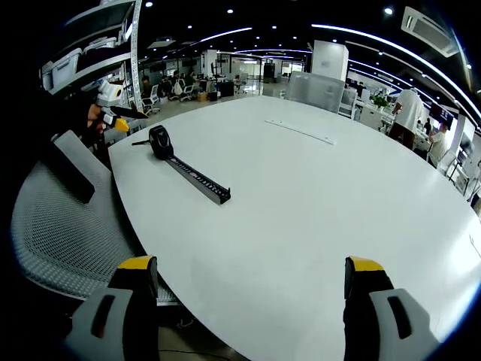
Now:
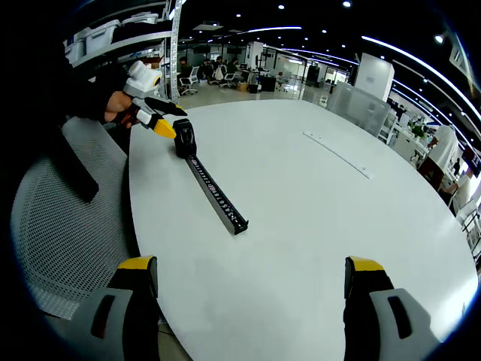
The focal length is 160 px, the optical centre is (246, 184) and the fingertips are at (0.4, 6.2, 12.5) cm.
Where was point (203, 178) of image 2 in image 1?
[184, 169]
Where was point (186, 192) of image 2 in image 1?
[171, 184]
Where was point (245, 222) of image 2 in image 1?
[227, 190]
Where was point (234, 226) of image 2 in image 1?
[219, 196]
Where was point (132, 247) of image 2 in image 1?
[132, 239]
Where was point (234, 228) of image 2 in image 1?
[220, 198]
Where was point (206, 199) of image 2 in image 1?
[190, 185]
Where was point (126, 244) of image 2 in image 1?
[126, 237]
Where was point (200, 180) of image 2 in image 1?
[182, 172]
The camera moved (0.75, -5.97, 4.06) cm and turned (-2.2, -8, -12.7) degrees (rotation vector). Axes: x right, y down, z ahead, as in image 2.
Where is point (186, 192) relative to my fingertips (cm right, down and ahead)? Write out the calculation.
Same point in image 1: (171, 184)
Lens distortion: too large to triangulate
Depth by eye: about 29.6 cm
Right of the camera: about -11.9 cm
Down from the camera: about 1.6 cm
Offset = (right, down, depth) - fingertips = (-11.9, 1.6, 29.6) - (0.4, 6.2, 12.5) = (-12.3, -4.6, 17.1) cm
Would the fingertips close on that exact spot? no
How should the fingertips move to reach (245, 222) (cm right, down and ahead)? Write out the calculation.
Same point in image 1: (227, 190)
Lens distortion: small
With the camera's turn undone = (227, 190) rotated by (2.2, 8, 12.7) degrees = (249, 182)
Parallax in y = 182 - 222 = -40 px
Pixels from centre = 182 - 184 = -2 px
Depth = (focal length * move down - pixels from centre * move ahead) / parallax = (160 * (-5.97) - (-2) * 4.06) / (-40) = (-955.2 - (-8.12)) / (-40) = -947.08 / (-40) = 23.7 cm
Right of the camera = (x - centre x) * depth / focal length = (245 - 246) * 23.7 / 160 = -0.1 cm
Down from the camera = (y - centre y) * depth / focal length = (222 - 184) * 23.7 / 160 = 5.6 cm
Offset = (right, down, depth) - fingertips = (-0.1, 5.6, 23.7) - (0.4, 6.2, 12.5) = (-0.5, -0.6, 11.2) cm
Would the fingertips close on that exact spot? no
